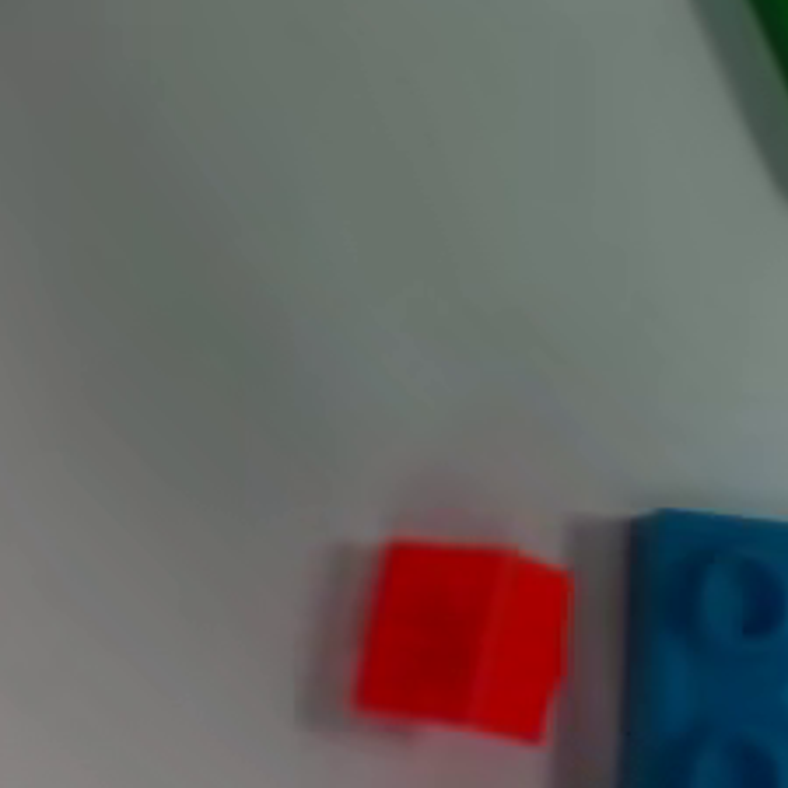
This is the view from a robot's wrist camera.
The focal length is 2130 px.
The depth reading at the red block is 183 millimeters.
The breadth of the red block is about 18 millimeters.
